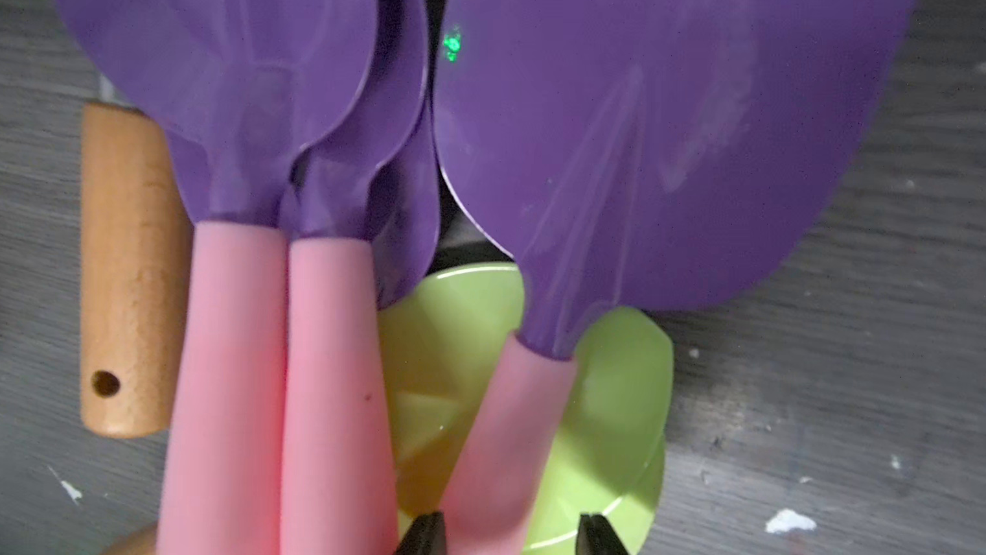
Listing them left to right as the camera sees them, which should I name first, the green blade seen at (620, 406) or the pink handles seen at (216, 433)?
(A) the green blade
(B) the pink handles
(B)

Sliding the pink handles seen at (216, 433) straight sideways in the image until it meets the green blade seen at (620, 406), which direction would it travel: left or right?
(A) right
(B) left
(A)

